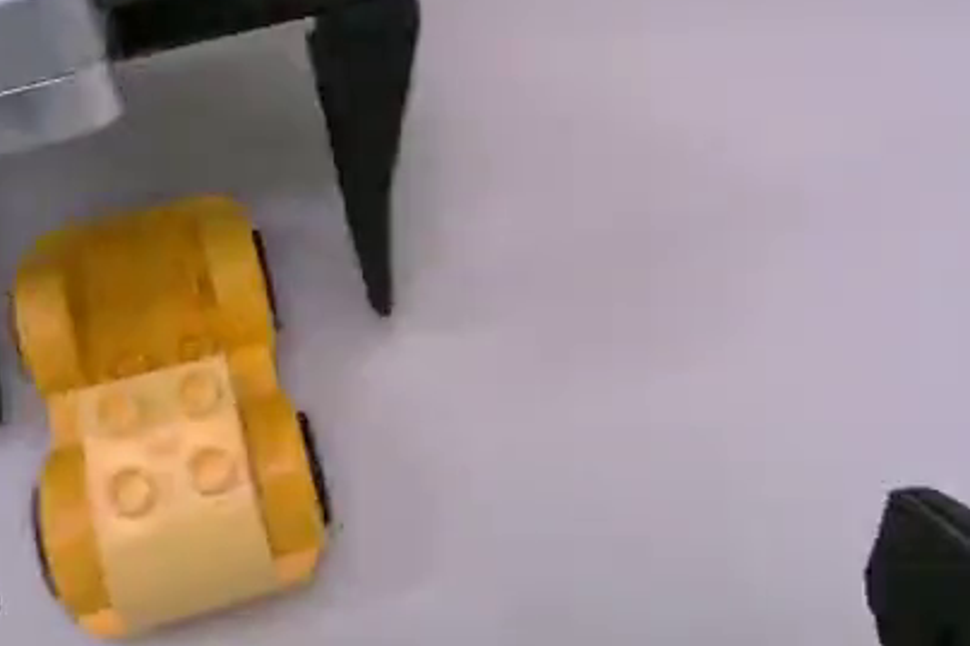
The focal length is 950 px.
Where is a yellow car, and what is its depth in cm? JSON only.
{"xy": [183, 491], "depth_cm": 18.9}
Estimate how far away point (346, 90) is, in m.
0.205
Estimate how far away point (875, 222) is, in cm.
27.6
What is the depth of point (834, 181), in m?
0.281
